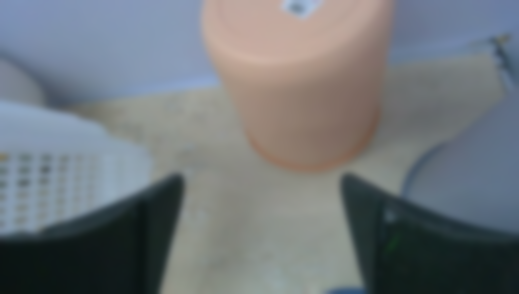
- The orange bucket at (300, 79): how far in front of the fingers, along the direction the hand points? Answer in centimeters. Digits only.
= 12.3
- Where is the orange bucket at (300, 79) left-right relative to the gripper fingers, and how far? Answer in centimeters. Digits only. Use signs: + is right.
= +3.5
